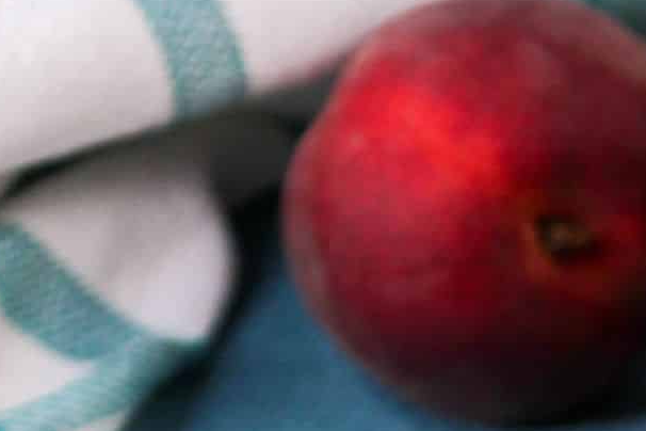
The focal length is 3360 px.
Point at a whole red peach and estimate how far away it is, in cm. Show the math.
Location: (499, 204)
Endpoints: (415, 396), (583, 8)
Size in pixels = sqrt((583 - 415)^2 + (396 - 8)^2) = 423 px
True size: about 7.4 cm
Distance from the camera = focal length * true size / size in pixels = 3360 * 7.4 / 423 = 58.8 cm
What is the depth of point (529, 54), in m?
0.59
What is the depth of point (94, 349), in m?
0.61
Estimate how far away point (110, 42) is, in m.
0.61
